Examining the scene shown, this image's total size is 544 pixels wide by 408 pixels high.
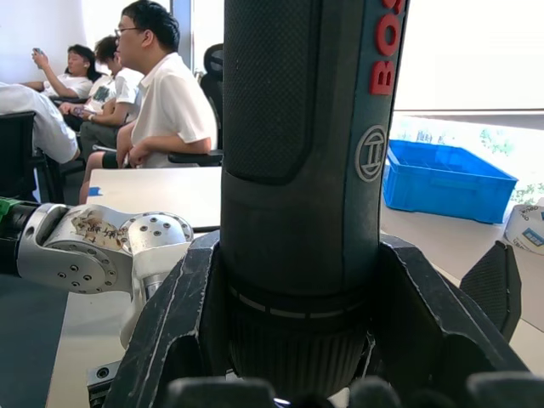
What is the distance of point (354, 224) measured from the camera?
0.067 m

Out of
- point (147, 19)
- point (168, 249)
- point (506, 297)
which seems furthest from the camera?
point (147, 19)

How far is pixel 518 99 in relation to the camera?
2.742 ft

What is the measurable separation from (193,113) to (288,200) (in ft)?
3.814

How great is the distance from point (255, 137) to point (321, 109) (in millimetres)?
13

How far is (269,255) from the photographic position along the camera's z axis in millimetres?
68

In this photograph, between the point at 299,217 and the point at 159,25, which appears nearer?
the point at 299,217

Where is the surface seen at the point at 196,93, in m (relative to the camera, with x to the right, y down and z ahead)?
(-0.269, -0.375, 1.175)

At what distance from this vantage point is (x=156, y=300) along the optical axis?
64 mm

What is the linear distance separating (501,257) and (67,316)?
0.310m

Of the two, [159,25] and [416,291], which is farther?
[159,25]

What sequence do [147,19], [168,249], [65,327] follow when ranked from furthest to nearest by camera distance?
1. [147,19]
2. [65,327]
3. [168,249]

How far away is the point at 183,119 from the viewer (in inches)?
45.07

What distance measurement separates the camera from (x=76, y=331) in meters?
0.262

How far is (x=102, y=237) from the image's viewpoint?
25.6 cm

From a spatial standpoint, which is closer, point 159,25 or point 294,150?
point 294,150

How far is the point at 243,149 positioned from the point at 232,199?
0.44 inches

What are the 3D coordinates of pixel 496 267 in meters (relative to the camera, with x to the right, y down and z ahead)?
(0.097, 0.029, 0.143)

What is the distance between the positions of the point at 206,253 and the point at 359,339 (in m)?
0.042

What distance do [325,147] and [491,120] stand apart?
3.401ft

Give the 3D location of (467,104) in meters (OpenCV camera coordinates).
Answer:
(0.542, -0.265, 0.921)

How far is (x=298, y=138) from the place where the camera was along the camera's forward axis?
6.1 centimetres

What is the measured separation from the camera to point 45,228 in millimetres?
249
